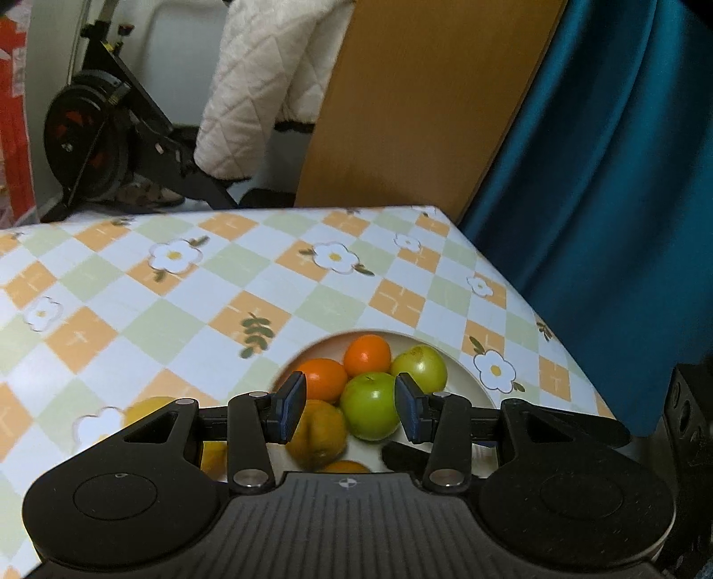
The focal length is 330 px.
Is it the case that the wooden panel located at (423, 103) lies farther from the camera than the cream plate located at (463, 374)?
Yep
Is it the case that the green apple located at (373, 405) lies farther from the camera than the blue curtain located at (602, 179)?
Nope
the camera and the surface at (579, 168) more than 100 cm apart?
Nope
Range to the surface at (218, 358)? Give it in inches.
9.8 in
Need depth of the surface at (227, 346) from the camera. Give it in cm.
26.0 cm
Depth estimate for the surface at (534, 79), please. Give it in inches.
15.9 in
